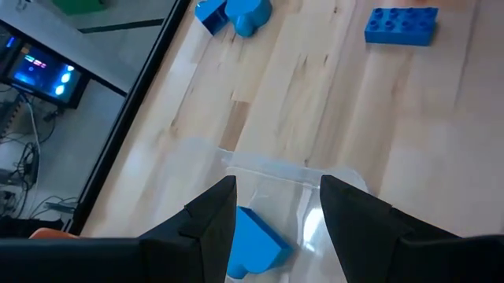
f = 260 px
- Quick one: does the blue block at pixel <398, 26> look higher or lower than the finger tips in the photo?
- Higher
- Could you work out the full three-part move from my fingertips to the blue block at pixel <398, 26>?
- Right 0.14 m; up 0.08 m; forward 0.20 m
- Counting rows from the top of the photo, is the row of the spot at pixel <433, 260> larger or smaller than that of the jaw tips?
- Larger
